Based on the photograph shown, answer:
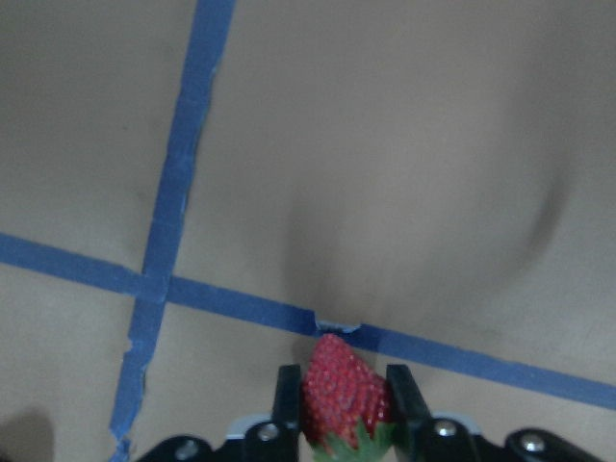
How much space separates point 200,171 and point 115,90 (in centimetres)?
3.3

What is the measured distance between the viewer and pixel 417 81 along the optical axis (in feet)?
0.429

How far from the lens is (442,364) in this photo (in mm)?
159

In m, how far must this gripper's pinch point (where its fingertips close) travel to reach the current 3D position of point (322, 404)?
0.031

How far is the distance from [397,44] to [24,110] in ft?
0.358

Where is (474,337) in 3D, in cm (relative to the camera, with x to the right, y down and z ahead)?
(5.8, 3.7, 15.7)

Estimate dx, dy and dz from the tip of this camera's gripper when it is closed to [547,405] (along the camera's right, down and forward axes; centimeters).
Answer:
(7.7, 0.7, 0.6)

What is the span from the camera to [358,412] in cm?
12.9

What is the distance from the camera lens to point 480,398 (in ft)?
0.540

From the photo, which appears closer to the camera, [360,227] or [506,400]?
[360,227]

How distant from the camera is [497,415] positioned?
0.167 meters

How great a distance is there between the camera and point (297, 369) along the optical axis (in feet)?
0.512

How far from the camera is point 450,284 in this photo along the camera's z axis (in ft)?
0.493

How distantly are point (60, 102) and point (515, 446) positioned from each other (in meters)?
0.151

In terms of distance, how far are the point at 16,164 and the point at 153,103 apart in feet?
0.150

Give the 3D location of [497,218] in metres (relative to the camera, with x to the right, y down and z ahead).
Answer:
(0.061, -0.004, 0.144)

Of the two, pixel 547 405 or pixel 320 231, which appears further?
pixel 547 405

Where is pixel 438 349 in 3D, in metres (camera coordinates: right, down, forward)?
(0.046, 0.041, 0.158)

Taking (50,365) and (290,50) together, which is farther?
(50,365)

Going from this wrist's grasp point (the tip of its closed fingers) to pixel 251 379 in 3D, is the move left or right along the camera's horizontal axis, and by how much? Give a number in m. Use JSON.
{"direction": "left", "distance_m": 0.033}

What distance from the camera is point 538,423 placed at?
0.169 metres

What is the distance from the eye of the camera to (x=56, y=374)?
15.5cm

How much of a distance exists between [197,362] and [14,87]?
0.102 m

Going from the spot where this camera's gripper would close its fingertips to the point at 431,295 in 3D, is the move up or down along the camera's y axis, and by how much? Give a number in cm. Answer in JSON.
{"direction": "up", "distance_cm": 3.7}

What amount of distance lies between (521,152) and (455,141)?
21mm
